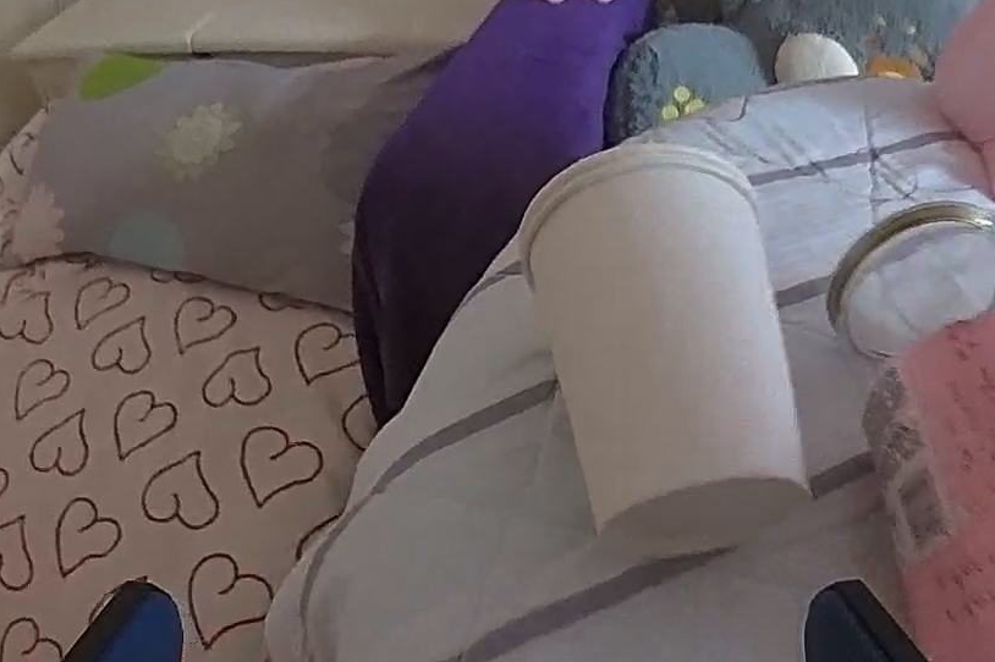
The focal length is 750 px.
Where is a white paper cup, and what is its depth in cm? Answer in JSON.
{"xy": [665, 351], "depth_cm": 17.0}
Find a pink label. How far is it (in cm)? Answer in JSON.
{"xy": [983, 448], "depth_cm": 14.7}
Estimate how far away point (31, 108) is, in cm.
156.9
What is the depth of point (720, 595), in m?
0.18
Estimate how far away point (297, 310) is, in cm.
86.9
